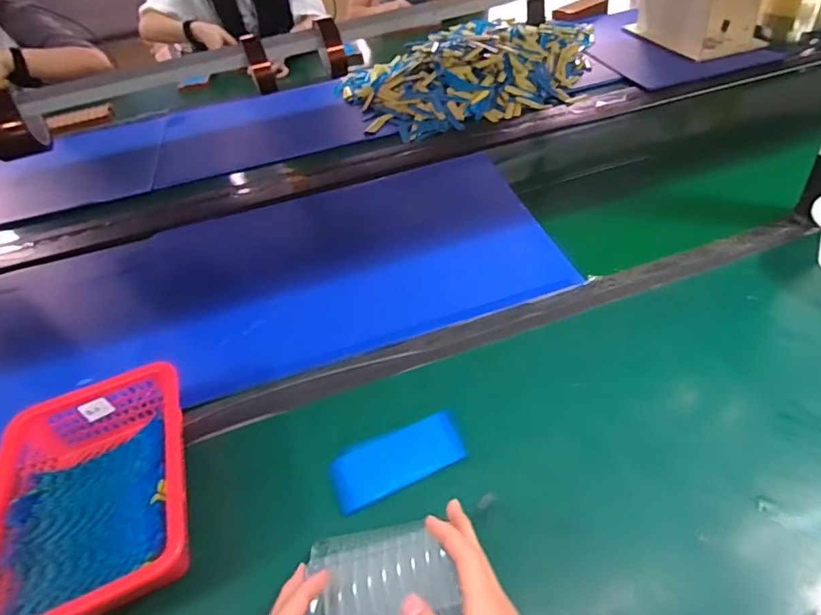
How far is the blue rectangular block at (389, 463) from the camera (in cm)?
49.4
